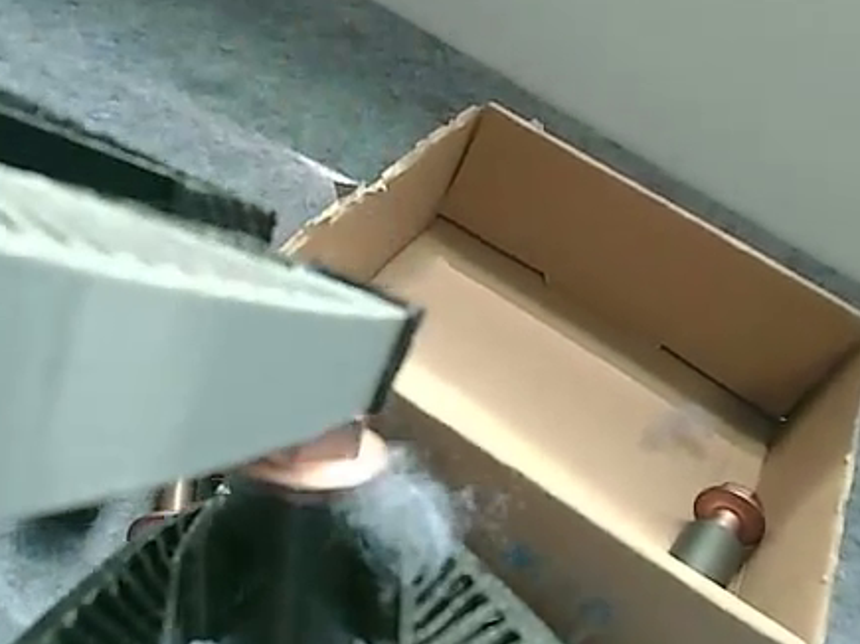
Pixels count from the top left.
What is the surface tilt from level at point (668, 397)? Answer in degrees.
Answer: 1°
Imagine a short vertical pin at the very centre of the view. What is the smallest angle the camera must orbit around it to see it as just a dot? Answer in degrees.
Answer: 51°
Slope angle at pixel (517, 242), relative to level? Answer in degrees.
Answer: 88°
